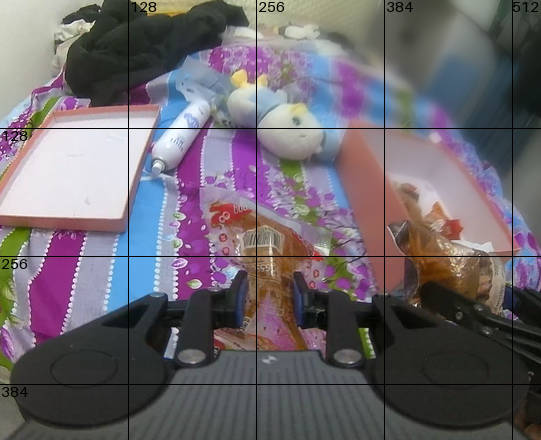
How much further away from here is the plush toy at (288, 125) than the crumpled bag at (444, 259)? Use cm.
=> Approximately 33 cm.
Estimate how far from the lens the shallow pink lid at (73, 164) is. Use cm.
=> Approximately 41 cm.
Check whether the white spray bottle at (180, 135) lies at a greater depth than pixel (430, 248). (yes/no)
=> Yes.
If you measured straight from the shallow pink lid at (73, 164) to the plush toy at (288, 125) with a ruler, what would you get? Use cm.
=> Approximately 44 cm.
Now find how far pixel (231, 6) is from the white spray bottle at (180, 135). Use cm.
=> Approximately 91 cm.
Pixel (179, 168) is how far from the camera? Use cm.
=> Approximately 47 cm.
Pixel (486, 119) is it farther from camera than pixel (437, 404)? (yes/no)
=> Yes.
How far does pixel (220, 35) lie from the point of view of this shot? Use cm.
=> Approximately 79 cm.
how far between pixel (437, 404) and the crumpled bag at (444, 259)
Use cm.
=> Approximately 15 cm.
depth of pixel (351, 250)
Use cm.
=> Approximately 40 cm.
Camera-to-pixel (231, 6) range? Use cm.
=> Approximately 89 cm.
